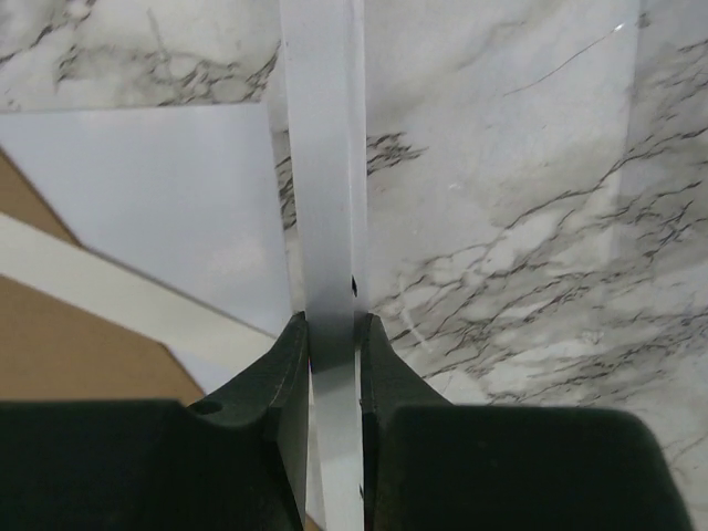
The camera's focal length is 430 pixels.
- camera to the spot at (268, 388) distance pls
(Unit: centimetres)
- 8.4 centimetres
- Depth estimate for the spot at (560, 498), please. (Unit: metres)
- 0.029 metres
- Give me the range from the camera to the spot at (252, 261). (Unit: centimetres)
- 16.9 centimetres
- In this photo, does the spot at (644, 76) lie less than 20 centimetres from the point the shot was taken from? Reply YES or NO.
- YES
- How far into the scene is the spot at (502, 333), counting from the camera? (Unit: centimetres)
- 19.1 centimetres
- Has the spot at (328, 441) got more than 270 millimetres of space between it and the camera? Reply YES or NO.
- NO
